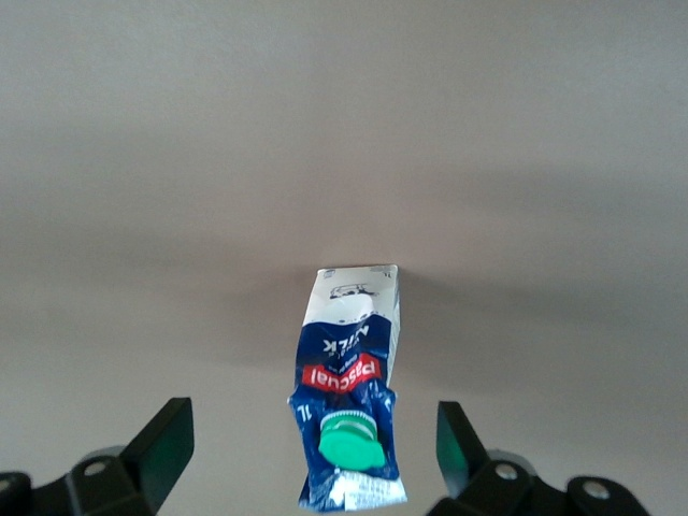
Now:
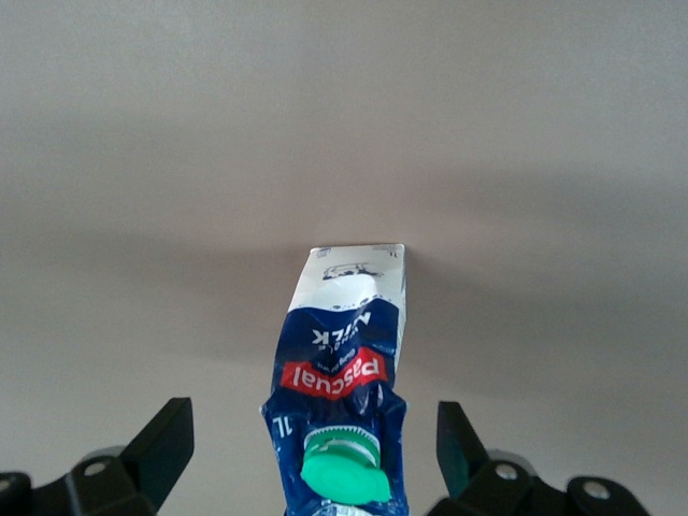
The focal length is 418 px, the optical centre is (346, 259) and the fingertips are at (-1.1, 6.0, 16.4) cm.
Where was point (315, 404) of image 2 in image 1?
[328, 396]
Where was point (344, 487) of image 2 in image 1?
[351, 456]
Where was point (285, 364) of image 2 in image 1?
[304, 367]
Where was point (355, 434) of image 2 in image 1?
[358, 417]
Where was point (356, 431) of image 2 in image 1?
[359, 415]
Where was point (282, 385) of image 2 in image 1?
[302, 383]
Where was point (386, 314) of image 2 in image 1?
[381, 326]
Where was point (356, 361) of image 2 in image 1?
[358, 364]
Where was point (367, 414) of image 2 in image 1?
[366, 402]
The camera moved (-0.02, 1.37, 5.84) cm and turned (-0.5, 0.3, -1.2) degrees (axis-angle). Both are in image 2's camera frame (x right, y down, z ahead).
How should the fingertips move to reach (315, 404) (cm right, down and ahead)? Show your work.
Match in image 1: (328, 396)
Lens distortion: small
Without the rotation = (328, 396) rotated by (0.5, -0.3, 1.2) degrees = (323, 392)
Shift in y = 392 - 404 = -12 px
Pixels from centre = 392 - 259 = 133 px
Depth = (focal length × move down - pixels from centre × move ahead) / shift = (418 × 1.37 - 133 × 5.84) / (-12) = (572.66 - 776.72) / (-12) = -204.06 / (-12) = 17.0 cm
Right of the camera = (x - centre x) × depth / focal length = (315 - 346) × 17.0 / 418 = -1.3 cm
Down from the camera = (y - centre y) × depth / focal length = (404 - 259) × 17.0 / 418 = 5.9 cm
Offset = (right, down, depth) - fingertips = (-1.3, 5.9, 17.0) - (-1.1, 6.0, 16.4) = (-0.2, -0.1, 0.6) cm
Between the fingers? maybe
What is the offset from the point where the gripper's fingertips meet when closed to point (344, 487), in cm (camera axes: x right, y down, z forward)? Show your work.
Match in image 1: (351, 456)
Lens distortion: small
Without the rotation = (351, 456) rotated by (0.5, -0.3, 1.2) degrees = (345, 452)
Shift in y = 452 - 487 = -35 px
Pixels from centre = 452 - 259 = 193 px
Depth = (focal length × move down - pixels from centre × move ahead) / shift = (418 × 1.37 - 193 × 5.84) / (-35) = (572.66 - 1127.12) / (-35) = -554.46 / (-35) = 15.8 cm
Right of the camera = (x - centre x) × depth / focal length = (344 - 346) × 15.8 / 418 = -0.1 cm
Down from the camera = (y - centre y) × depth / focal length = (487 - 259) × 15.8 / 418 = 8.6 cm
Offset = (right, down, depth) - fingertips = (-0.1, 8.6, 15.8) - (-1.1, 6.0, 16.4) = (1.0, 2.6, -0.6) cm
Between the fingers? no
